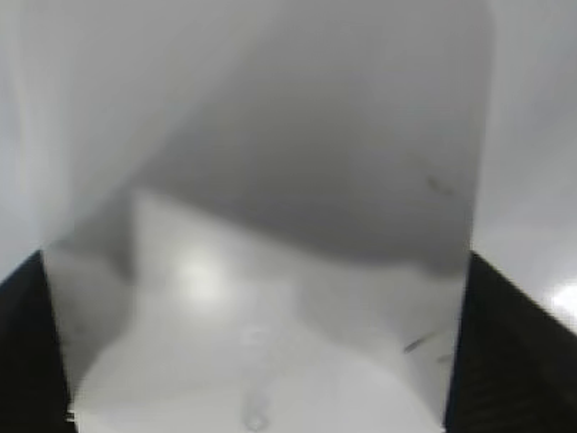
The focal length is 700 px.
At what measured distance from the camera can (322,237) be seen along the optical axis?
9.4 cm

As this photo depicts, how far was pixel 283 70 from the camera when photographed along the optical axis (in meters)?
0.085

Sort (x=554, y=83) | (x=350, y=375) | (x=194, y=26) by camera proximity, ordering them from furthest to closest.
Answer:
(x=554, y=83) > (x=350, y=375) > (x=194, y=26)

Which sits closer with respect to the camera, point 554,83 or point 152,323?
point 152,323

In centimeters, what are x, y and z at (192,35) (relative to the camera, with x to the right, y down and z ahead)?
(-1.2, -2.2, 8.4)

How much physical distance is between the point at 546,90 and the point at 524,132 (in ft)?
0.040

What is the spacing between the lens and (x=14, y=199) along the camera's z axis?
206mm

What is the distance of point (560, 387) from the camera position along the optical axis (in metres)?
0.080

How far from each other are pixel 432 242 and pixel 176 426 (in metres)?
0.047

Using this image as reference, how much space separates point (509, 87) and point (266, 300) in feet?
0.373

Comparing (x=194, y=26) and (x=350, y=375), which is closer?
(x=194, y=26)

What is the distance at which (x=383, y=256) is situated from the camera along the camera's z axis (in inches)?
3.80

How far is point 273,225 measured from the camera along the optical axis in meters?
0.093

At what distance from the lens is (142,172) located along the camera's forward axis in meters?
0.090

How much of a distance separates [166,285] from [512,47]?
122mm

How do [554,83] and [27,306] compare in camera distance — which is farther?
[554,83]

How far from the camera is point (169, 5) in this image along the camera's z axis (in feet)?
0.272

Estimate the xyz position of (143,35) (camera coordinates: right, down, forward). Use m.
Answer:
(-0.018, -0.022, 0.084)

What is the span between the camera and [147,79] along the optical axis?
8.5 centimetres

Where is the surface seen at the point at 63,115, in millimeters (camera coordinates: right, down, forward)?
(-29, -13, 88)

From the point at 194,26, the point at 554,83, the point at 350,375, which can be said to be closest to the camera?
the point at 194,26

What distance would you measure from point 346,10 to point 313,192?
0.93 inches
